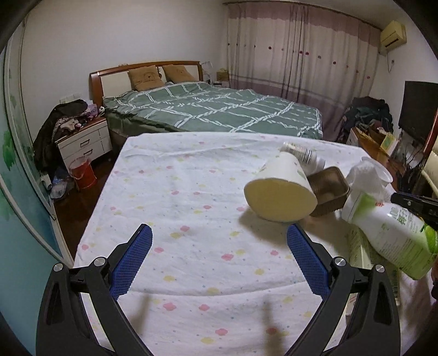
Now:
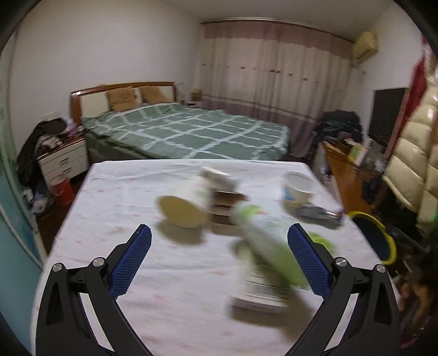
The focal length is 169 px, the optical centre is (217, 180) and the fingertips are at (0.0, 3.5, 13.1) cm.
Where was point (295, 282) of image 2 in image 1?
[414, 277]
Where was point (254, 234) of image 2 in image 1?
[374, 229]
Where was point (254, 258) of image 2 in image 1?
[369, 255]
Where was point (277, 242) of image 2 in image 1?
[413, 237]
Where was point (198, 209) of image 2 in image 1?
[310, 196]
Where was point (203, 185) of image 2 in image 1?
[301, 164]
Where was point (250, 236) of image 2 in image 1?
[361, 230]
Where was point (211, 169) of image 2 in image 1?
[291, 146]
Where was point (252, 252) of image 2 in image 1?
[365, 249]
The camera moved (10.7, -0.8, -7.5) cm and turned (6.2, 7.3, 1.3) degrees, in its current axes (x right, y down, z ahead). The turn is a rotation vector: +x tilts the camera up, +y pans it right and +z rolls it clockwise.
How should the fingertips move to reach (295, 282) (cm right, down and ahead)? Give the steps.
Same point in image 1: (414, 277)
Lens distortion: too large to triangulate
Depth by eye ≈ 14.9 cm
Right of the camera ≈ 8.8 cm
Down from the camera ≈ 11.5 cm
From the fingertips = (right, down, depth) − fingertips = (8.8, 11.5, 14.9) − (0.0, 3.5, 13.1) = (8.8, 8.0, 1.8) cm
Would the fingertips close on that exact spot? no
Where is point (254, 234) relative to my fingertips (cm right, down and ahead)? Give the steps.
Same point in image 1: (374, 229)
Lens distortion: too large to triangulate
Depth by eye ≈ 19.8 cm
Right of the camera ≈ 4.7 cm
Down from the camera ≈ 6.7 cm
From the fingertips = (right, down, depth) − fingertips = (4.7, 6.7, 19.8) − (0.0, 3.5, 13.1) = (4.7, 3.2, 6.7) cm
Would the fingertips close on that exact spot? no
